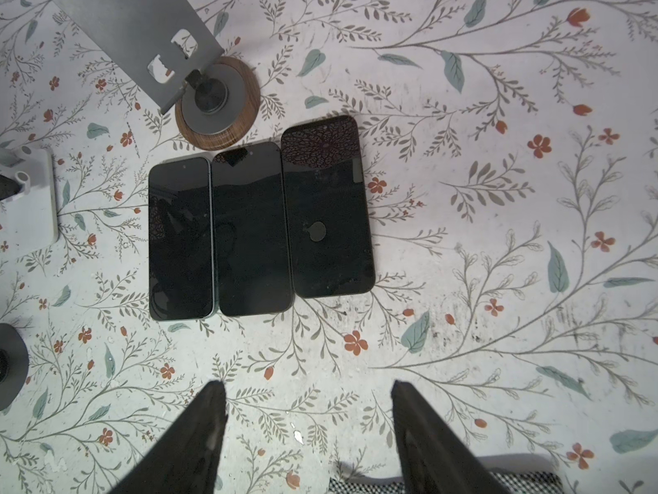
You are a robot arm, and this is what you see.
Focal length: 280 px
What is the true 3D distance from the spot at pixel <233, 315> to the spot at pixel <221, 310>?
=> 1.2 centimetres
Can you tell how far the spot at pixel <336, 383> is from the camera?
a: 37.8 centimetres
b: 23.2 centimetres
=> b
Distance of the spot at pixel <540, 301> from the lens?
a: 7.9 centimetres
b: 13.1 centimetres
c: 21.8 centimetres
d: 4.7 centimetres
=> c
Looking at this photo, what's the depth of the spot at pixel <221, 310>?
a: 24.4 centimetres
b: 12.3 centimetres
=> a
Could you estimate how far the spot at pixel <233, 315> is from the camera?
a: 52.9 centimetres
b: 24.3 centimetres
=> b
